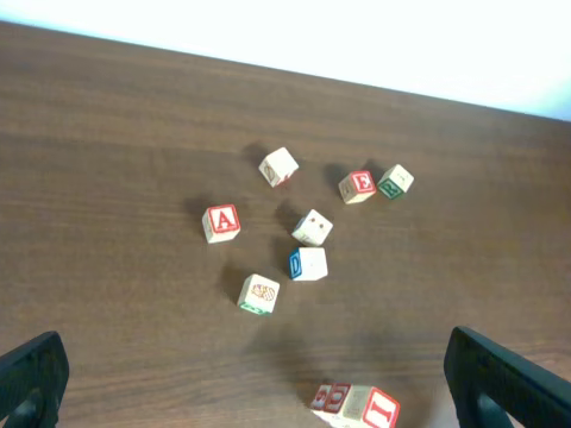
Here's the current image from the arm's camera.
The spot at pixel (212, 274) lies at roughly 16.1 inches from the camera.
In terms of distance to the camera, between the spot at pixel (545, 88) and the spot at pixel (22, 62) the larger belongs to the spot at pixel (545, 88).
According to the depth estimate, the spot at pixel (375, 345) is 17.7 inches from the camera.
